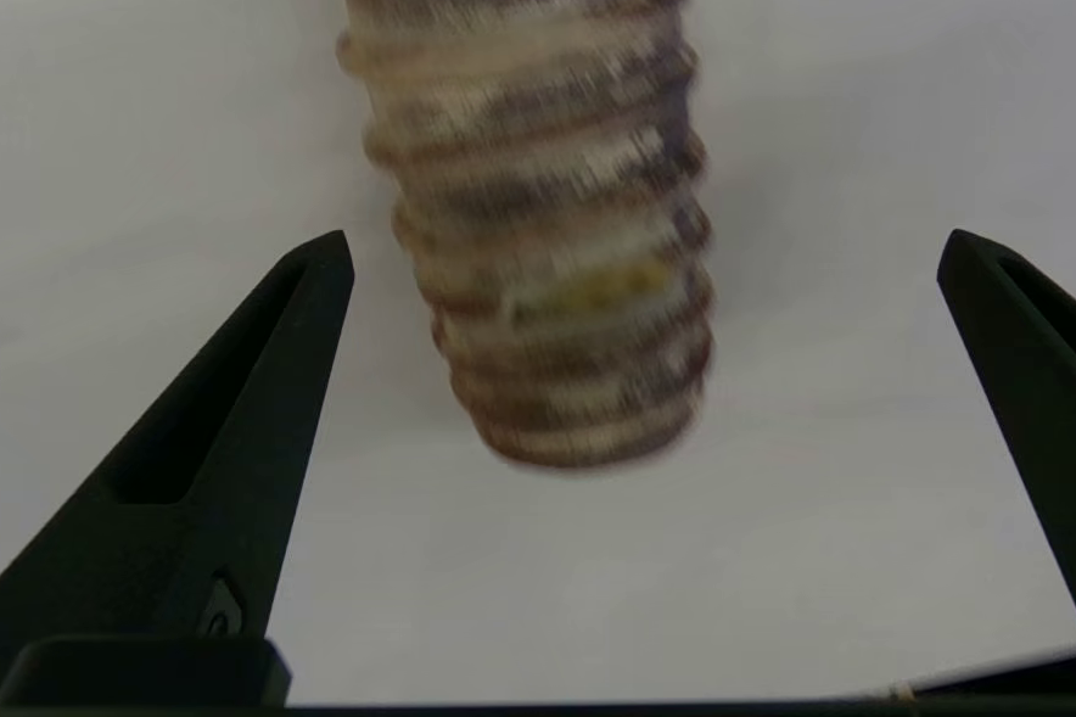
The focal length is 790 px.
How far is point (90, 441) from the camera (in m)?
0.22
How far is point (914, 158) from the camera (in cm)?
19.8
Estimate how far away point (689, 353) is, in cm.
17.6
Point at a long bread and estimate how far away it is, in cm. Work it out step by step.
Position in the image: (537, 169)
Edges: (383, 169), (691, 117)
Span in the image = √((691 - 383)² + (169 - 117)²) = 312 px
Real span ≈ 6.2 cm
Distance = focal length × real span / span in the image = 790 × 6.2 / 312 = 15.7 cm
